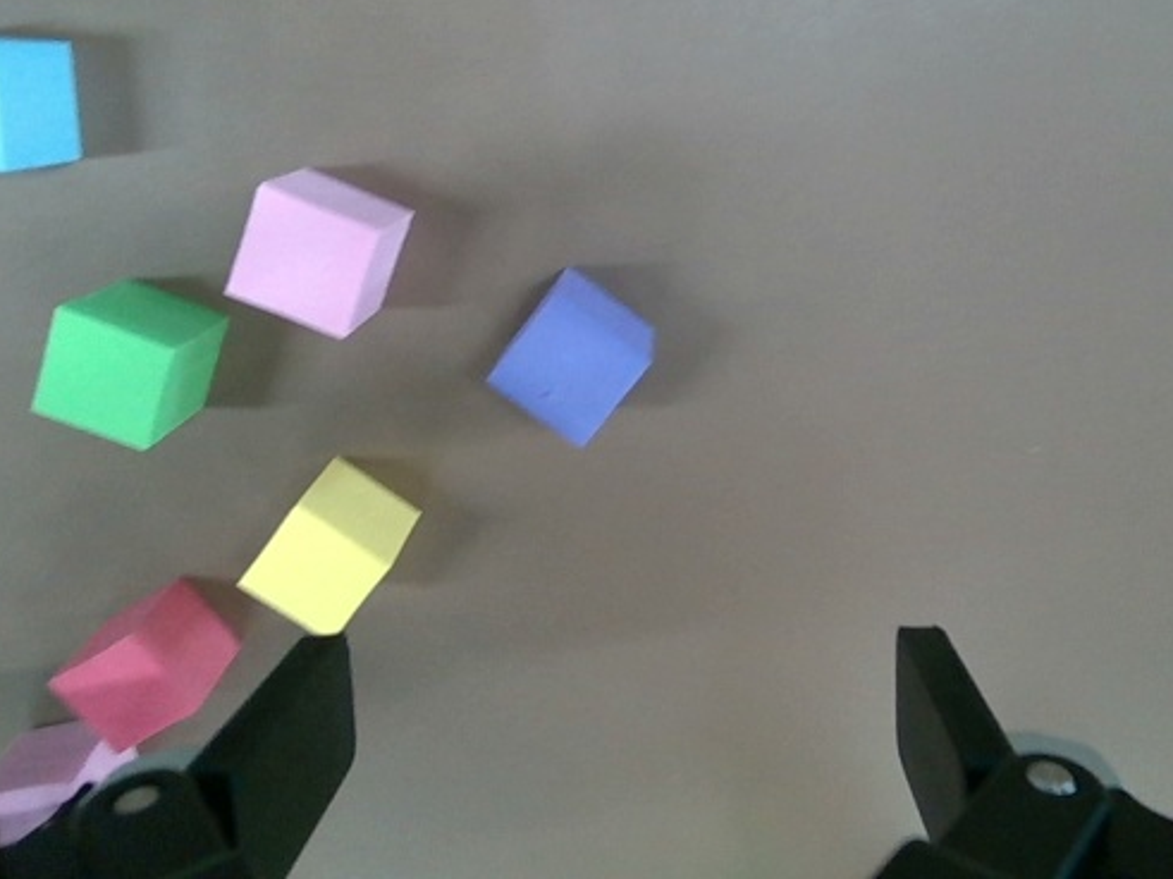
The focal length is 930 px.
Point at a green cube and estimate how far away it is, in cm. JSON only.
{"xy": [132, 352], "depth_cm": 45.7}
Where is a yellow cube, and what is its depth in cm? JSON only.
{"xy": [338, 543], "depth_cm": 48.7}
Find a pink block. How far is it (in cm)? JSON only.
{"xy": [323, 244], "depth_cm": 44.7}
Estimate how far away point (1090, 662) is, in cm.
58.5
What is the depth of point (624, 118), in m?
0.490
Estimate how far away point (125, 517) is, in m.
0.550
